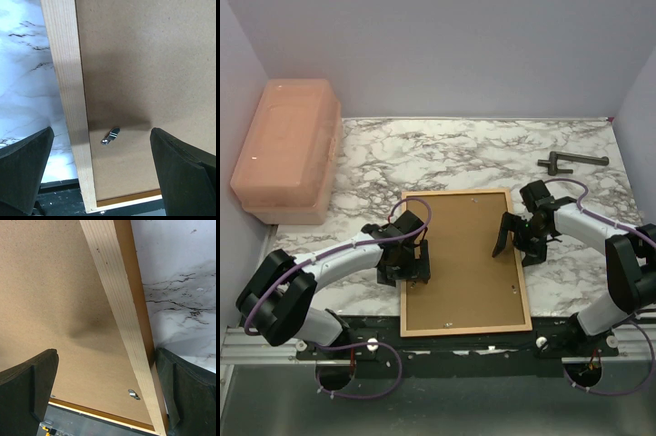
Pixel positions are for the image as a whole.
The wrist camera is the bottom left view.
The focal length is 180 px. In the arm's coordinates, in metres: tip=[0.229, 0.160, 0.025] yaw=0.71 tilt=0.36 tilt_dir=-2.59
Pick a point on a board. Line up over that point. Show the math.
Board: pixel (27, 278)
Spot straight below the gripper: (109, 345)
Offset right in the picture ≈ -0.064 m
Offset up in the picture ≈ 0.054 m
Picture right, in the arm's axes = (cos(yaw), sin(yaw)) = (cos(0.71), sin(0.71)) = (0.758, 0.652)
Picture up, in the arm's axes = (-sin(yaw), cos(yaw)) = (-0.652, 0.758)
Move = offset right * picture right + offset up * picture up = -0.064 * (0.758, 0.652) + 0.054 * (-0.652, 0.758) = (-0.084, -0.001) m
Target = tip + move = (0.229, 0.160) + (-0.084, -0.001) = (0.145, 0.159) m
Distance to move = sqrt((-0.084)^2 + (-0.001)^2) = 0.084 m
Lined up already (within 0.02 m)? 0.084 >= 0.02, so no
